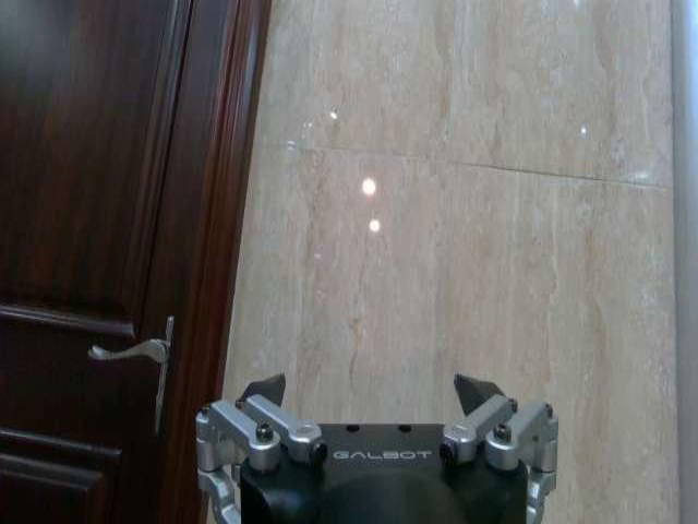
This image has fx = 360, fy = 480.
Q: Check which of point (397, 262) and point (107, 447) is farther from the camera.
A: Point (107, 447) lies farther out.
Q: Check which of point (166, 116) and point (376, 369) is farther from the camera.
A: Point (166, 116) lies farther out.
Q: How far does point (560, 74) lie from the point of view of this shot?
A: 419 millimeters from the camera.
